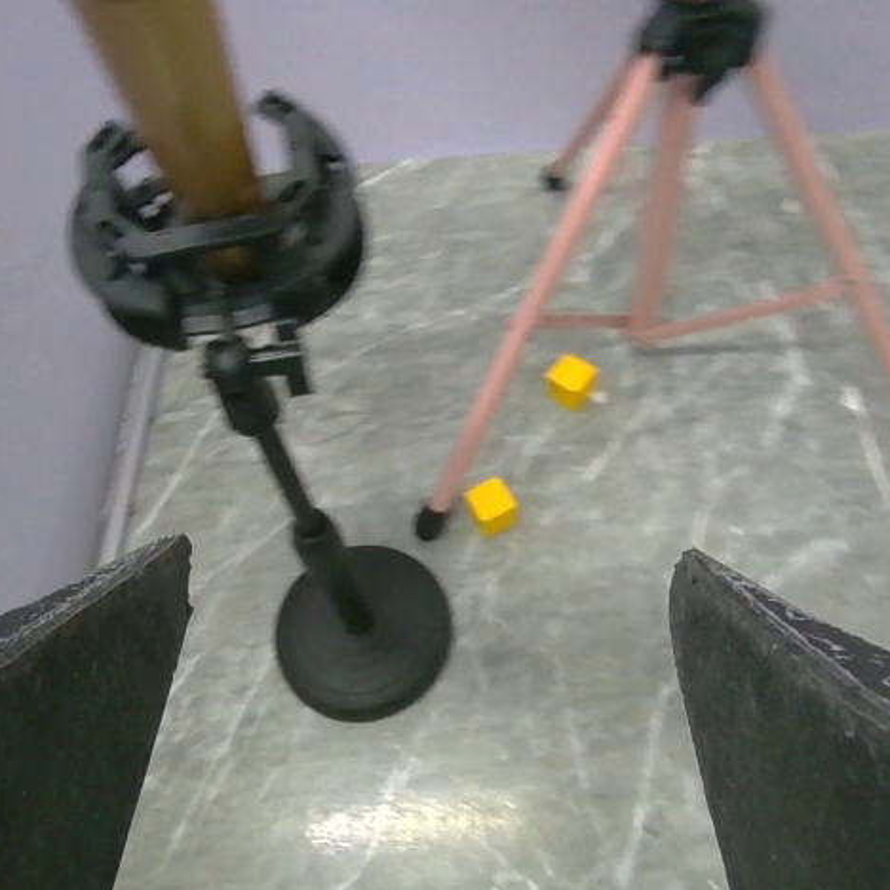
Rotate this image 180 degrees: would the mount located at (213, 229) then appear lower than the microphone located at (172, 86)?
no
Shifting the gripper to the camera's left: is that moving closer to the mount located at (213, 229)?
yes
